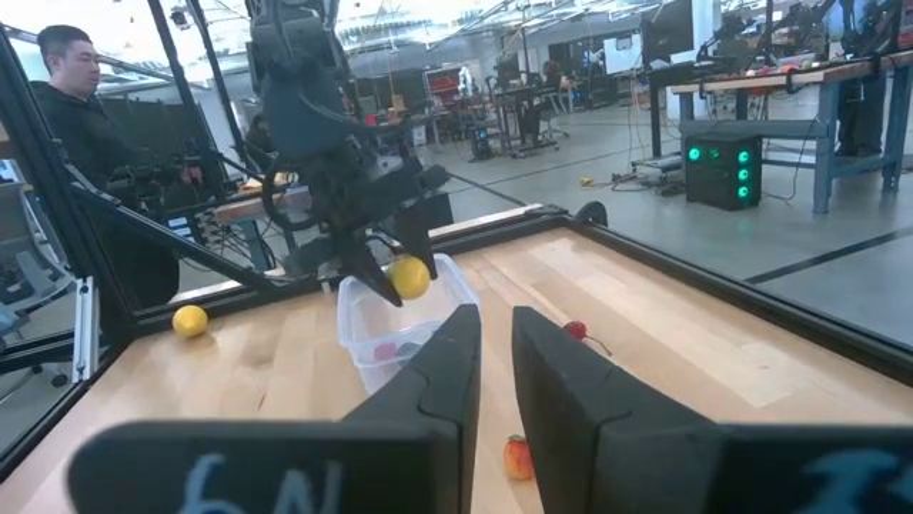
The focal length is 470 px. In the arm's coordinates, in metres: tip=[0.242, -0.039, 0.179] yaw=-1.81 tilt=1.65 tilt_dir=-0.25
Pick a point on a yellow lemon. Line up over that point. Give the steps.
Yellow lemon: at (410, 277)
Spot straight below the gripper: below the image
Offset right in the image ≈ -0.074 m
Offset up in the image ≈ 0.324 m
Image right, in the arm's axes = (cos(yaw), sin(yaw)) = (cos(-1.81), sin(-1.81)) = (-0.237, -0.972)
Image up, in the arm's axes = (-sin(yaw), cos(yaw)) = (0.972, -0.237)
Move = offset right × image right + offset up × image up = -0.074 × (-0.237, -0.972) + 0.324 × (0.972, -0.237) = (0.332, -0.005) m
New position = tip + move = (0.242, -0.039) + (0.332, -0.005) = (0.574, -0.044) m
Length of the move = √(0.332² + (-0.005)²) = 0.332 m
Already lined up (within 0.02 m)? 0.332 ≥ 0.02, so no
